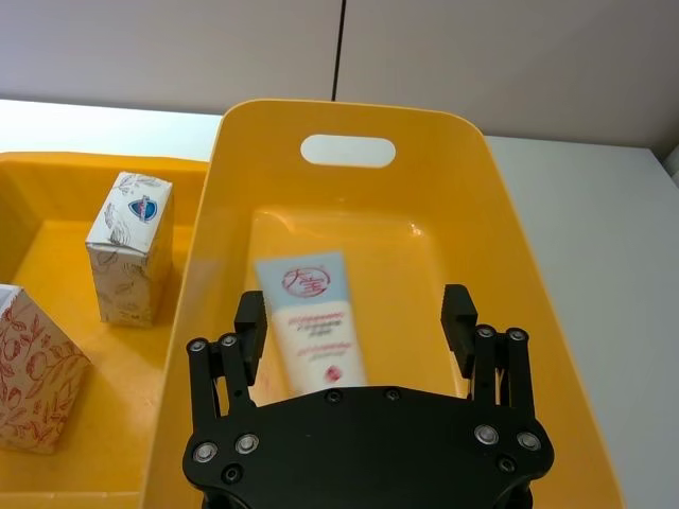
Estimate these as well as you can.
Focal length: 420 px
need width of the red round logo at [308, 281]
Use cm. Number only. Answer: 3.8
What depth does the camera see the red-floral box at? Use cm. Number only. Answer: 24.5
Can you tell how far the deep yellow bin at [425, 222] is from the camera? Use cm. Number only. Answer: 42.3
